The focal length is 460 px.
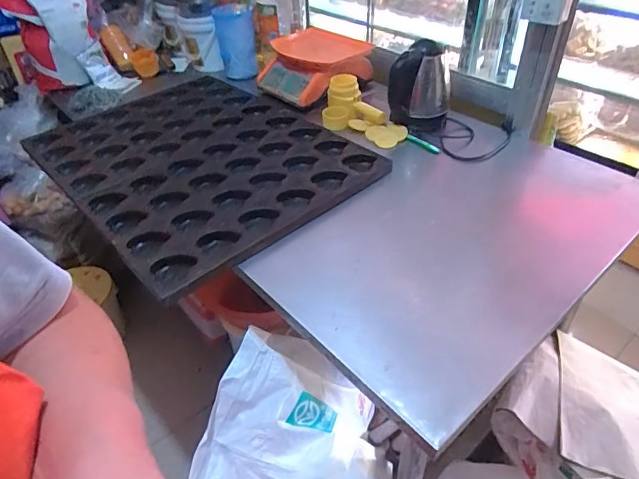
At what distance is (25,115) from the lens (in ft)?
5.312

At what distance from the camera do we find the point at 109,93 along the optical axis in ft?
4.774

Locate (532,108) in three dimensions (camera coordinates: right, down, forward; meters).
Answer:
(0.568, -0.349, 1.213)

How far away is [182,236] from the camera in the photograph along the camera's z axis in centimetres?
92.0

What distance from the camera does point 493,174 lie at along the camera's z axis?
1086 mm

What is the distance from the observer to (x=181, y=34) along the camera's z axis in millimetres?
1644

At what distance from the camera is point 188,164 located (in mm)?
1151

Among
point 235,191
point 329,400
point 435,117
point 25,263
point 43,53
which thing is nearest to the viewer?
point 25,263

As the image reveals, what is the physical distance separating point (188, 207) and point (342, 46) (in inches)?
25.87

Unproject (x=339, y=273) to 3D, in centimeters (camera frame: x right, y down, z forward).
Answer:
(3.8, 6.5, 87.8)

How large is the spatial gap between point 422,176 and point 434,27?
1367mm

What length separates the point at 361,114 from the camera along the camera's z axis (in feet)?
4.056

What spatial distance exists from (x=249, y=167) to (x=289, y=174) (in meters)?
0.105

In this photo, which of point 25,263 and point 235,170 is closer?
point 25,263

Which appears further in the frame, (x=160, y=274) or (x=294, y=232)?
(x=294, y=232)

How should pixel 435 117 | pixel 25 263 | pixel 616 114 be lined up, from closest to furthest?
1. pixel 25 263
2. pixel 435 117
3. pixel 616 114

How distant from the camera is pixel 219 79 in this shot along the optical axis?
4.976ft

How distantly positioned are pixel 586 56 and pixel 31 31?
2.045m

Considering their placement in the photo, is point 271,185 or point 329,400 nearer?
point 329,400

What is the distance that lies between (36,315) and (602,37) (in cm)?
213.8

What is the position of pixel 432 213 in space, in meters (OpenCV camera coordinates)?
(0.252, -0.057, 1.017)

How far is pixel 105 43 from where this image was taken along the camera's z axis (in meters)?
1.621

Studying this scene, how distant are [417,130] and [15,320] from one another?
1082 mm
